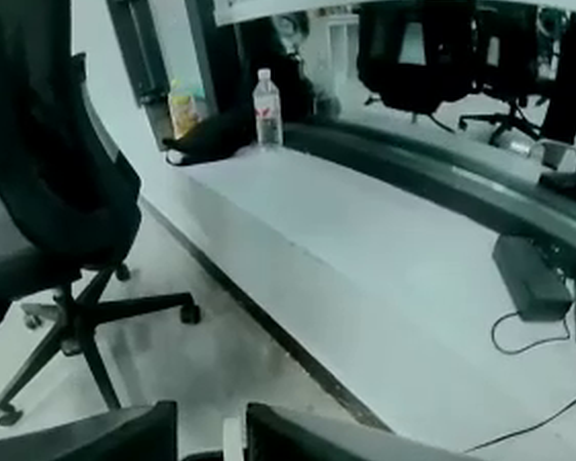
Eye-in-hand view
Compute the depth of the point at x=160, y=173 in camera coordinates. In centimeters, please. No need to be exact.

About 103 centimeters.

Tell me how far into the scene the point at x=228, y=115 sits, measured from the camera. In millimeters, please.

About 939 millimeters.

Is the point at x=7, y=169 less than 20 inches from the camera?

Yes.

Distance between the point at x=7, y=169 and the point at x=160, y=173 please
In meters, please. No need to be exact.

About 0.74 meters.

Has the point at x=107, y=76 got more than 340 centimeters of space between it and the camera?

No.

